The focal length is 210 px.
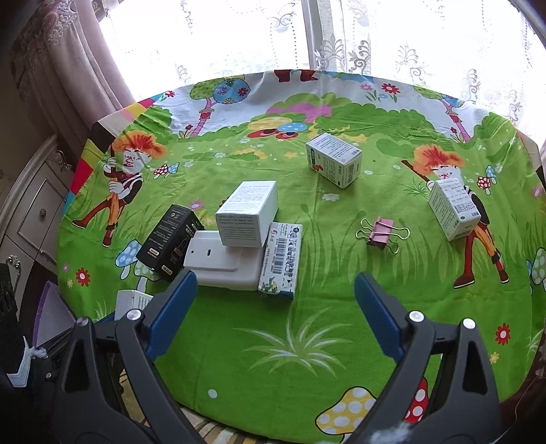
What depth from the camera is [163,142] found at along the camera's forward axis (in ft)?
1.342

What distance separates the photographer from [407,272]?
0.599ft

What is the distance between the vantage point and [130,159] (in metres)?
0.354

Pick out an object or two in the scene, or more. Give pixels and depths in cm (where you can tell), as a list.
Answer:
- cartoon tablecloth (307, 341): 16.2 cm
- pink binder clip (382, 234): 19.1 cm
- cabinet (30, 212)

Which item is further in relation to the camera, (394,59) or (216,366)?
(394,59)

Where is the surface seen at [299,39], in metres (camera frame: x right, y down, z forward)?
(0.060, -0.456, 0.412)

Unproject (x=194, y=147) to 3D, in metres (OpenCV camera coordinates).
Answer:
(-0.166, -0.130, 0.387)

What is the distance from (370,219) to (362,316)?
11.3 cm

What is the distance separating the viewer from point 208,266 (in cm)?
19.6

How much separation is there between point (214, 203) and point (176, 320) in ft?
0.697

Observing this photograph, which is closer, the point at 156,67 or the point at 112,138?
the point at 112,138

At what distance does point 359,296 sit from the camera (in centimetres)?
10.3

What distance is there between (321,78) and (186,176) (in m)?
0.373

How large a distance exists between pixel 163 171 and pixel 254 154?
180 mm

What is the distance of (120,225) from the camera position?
11.24 inches

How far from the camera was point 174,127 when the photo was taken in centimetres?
43.4

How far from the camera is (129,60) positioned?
425 mm

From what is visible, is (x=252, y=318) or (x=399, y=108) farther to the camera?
(x=399, y=108)
